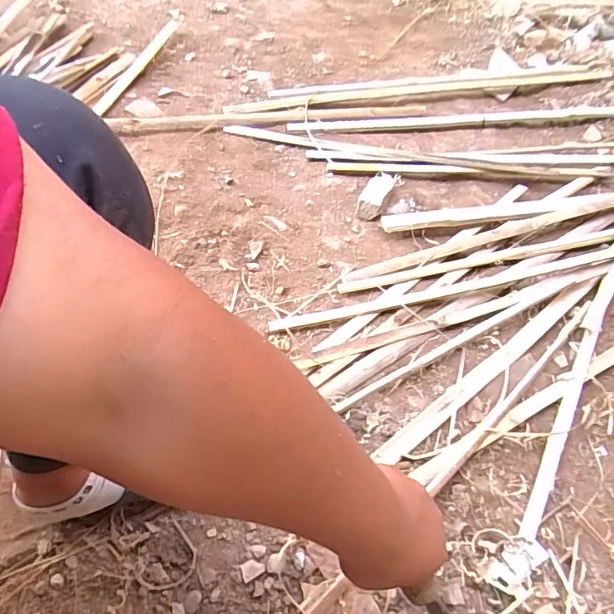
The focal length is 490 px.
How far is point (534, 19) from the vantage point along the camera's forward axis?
1415mm

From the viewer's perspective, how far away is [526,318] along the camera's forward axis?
78.1cm

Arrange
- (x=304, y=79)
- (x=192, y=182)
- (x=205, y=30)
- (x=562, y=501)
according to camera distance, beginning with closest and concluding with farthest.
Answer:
(x=562, y=501) < (x=192, y=182) < (x=304, y=79) < (x=205, y=30)

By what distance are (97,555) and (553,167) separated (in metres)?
1.029

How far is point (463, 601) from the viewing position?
0.552 metres

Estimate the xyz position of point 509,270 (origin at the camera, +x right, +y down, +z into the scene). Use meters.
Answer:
(0.342, -0.063, 0.824)

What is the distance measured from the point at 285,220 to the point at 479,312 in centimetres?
36.5

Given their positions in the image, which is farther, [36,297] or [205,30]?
[205,30]

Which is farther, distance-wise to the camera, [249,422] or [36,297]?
[249,422]

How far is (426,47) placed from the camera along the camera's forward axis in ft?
4.472

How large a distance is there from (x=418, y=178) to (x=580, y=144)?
415mm

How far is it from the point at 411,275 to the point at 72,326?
0.685m

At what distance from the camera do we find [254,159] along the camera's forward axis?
0.961 m

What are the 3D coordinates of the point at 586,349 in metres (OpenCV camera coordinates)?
(0.432, 0.066, 0.752)

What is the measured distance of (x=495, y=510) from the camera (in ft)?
2.045

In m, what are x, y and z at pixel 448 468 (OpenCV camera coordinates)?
(0.180, 0.205, 0.619)

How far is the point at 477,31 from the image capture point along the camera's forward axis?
1408mm

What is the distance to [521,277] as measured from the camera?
0.813 m

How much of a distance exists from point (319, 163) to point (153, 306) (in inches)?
32.54

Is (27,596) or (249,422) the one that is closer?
(249,422)

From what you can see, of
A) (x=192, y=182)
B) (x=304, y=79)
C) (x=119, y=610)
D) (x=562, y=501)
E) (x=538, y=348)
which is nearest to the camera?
(x=119, y=610)

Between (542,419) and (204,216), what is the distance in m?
0.632

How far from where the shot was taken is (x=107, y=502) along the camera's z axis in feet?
1.720
